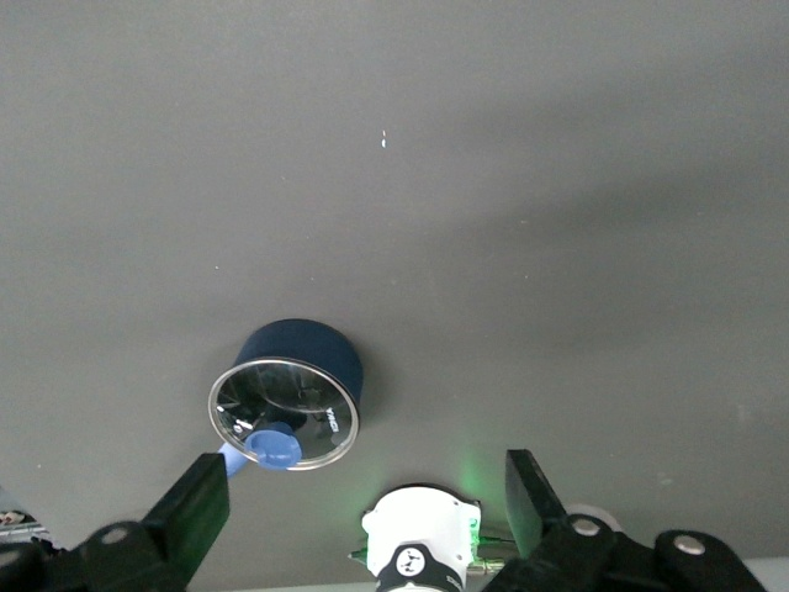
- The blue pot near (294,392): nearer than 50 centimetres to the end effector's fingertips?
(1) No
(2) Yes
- 2
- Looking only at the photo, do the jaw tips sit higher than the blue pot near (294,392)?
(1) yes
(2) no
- 2
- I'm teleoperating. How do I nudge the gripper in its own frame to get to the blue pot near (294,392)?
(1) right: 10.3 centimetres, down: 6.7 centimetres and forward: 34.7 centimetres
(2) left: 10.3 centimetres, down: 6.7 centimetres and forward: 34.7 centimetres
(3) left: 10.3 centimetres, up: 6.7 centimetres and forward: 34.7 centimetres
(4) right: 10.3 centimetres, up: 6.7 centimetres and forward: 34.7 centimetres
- 2
